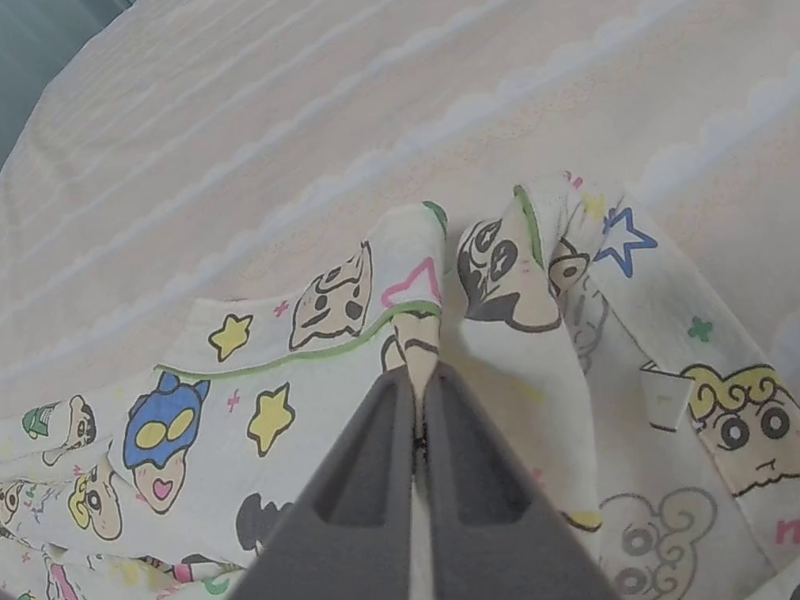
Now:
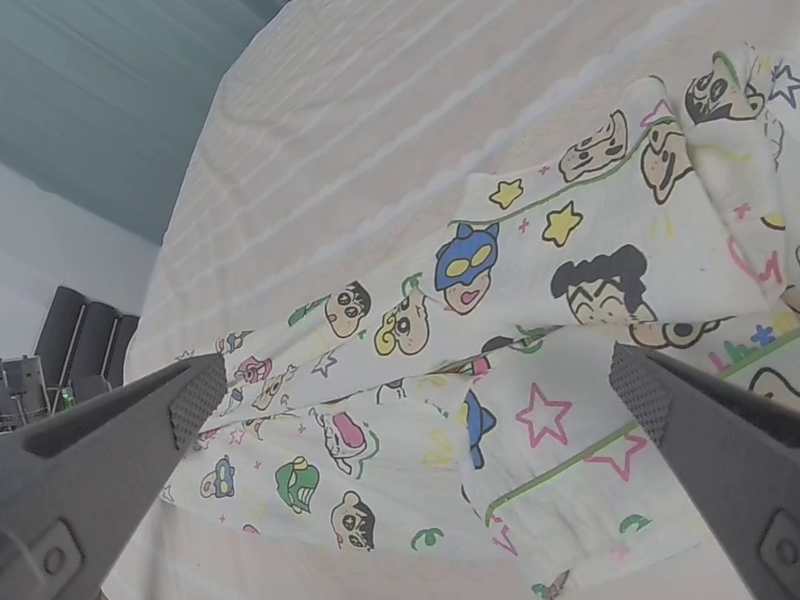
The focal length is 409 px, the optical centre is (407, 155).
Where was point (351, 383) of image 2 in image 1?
[62, 535]
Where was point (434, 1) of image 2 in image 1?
[237, 37]
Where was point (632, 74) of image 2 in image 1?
[408, 187]
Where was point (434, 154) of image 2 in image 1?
[178, 247]
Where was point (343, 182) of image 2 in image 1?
[95, 257]
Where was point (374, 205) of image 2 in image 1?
[113, 299]
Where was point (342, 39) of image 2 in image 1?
[147, 66]
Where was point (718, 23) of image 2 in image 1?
[539, 125]
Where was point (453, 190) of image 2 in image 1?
[185, 305]
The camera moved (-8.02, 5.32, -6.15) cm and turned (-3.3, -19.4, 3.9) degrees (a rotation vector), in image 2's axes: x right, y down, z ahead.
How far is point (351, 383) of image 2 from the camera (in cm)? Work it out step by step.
Match in image 1: (62, 535)
Lens distortion: too large to triangulate
Depth by eye ~ 24.7 cm
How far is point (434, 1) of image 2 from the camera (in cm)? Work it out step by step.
Match in image 1: (237, 37)
Lens distortion: too large to triangulate
Depth by eye ~ 50.2 cm
